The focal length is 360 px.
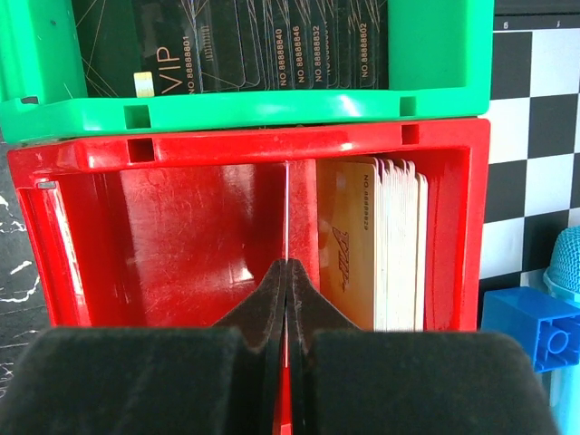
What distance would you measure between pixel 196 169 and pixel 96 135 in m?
0.08

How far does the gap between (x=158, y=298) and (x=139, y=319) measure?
0.01 metres

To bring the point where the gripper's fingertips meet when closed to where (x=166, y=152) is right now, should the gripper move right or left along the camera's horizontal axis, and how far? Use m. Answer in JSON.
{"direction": "left", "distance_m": 0.035}

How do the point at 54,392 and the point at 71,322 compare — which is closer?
the point at 54,392

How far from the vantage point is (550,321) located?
0.623ft

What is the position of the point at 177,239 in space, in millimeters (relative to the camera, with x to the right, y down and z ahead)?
(-59, 10, 186)

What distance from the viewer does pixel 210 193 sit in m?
0.19

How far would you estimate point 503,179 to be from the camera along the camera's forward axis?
0.685 feet

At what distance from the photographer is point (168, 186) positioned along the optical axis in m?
0.18

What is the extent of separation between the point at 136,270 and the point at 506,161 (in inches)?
8.53

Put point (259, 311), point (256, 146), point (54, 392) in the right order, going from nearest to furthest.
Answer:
point (54, 392)
point (259, 311)
point (256, 146)

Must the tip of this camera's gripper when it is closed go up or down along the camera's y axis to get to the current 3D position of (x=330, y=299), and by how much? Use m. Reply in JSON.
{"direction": "down", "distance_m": 0.025}

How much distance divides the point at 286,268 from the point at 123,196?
0.320 feet

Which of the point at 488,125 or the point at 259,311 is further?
the point at 488,125

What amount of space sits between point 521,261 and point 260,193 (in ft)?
0.56

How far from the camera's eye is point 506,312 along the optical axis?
0.20m

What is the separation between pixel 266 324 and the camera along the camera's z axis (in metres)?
0.08

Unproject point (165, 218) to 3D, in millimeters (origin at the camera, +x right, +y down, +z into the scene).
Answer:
(-64, -1, 183)

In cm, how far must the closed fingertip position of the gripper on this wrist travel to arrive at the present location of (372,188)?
5.0

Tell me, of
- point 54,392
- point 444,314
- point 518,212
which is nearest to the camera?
point 54,392

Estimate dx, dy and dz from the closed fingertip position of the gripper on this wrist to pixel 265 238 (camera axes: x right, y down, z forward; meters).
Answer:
(-0.012, -0.010, 0.049)

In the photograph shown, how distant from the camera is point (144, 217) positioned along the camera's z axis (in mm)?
180

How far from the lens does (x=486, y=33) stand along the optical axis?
4.95 inches

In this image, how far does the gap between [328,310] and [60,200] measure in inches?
4.25

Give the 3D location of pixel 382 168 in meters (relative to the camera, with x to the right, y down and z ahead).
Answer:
(0.039, -0.022, 0.151)

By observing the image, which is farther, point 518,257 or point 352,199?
point 518,257

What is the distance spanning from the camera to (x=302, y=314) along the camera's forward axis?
0.09 metres
